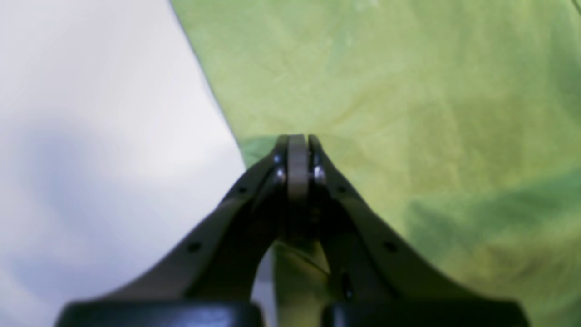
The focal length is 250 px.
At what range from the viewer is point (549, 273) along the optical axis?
11.5 centimetres

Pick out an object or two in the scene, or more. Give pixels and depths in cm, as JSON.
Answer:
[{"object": "t-shirt", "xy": [408, 91], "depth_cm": 12.6}]

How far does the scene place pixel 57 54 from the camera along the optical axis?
12.7 cm

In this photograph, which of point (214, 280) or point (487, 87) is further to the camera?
point (487, 87)

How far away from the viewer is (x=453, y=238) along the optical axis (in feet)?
0.399

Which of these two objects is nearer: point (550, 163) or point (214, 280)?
point (214, 280)

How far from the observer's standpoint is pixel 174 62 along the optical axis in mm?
120

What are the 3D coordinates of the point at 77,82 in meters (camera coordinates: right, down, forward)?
(-0.113, -0.044, 0.126)

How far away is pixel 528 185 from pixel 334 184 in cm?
10.9

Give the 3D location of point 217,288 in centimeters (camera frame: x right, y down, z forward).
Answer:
(-2.0, 3.1, 6.2)

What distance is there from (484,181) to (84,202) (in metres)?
0.210

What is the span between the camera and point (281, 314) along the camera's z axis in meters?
0.120

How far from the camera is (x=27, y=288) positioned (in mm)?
138

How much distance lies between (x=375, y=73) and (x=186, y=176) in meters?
0.109

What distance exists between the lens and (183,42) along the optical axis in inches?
4.71

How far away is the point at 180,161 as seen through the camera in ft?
0.401

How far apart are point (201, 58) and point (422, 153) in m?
0.123
